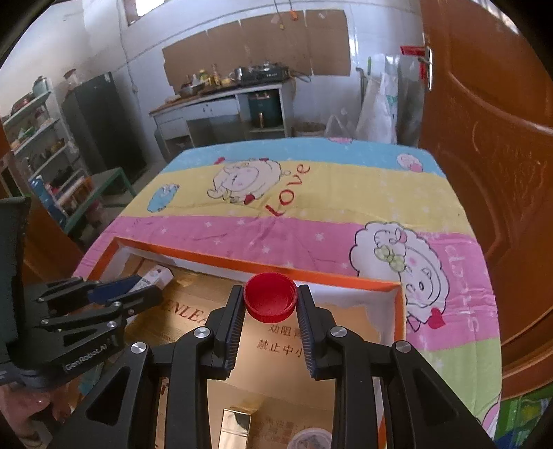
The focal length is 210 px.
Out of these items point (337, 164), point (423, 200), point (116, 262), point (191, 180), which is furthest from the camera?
point (191, 180)

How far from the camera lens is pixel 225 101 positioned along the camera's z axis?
1371mm

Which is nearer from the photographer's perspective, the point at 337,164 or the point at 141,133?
the point at 337,164

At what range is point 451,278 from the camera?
152 millimetres

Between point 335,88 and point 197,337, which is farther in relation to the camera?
point 335,88

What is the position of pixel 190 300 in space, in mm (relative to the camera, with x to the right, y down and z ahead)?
(-77, 68, 173)

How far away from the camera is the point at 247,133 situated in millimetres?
1601

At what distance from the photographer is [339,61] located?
138.3 centimetres

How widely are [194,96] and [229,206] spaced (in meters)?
1.644

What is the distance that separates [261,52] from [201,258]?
201.0 centimetres

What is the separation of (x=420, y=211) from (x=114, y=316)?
320 mm

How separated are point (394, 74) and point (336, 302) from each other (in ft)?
6.736

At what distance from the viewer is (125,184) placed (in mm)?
1304

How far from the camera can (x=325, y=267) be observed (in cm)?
18.5

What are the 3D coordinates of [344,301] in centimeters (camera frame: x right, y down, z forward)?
(5.2, 5.8, 15.0)

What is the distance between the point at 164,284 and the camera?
175mm

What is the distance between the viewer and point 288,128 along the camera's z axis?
156.9 cm

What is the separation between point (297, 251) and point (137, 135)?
9.805 ft

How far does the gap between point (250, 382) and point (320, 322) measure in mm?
87

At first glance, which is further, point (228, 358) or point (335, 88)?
point (335, 88)

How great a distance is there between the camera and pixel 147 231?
0.259 m

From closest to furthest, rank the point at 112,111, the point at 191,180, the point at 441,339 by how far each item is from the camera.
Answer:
1. the point at 441,339
2. the point at 191,180
3. the point at 112,111

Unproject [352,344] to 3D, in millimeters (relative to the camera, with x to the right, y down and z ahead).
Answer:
(27, 42, 63)
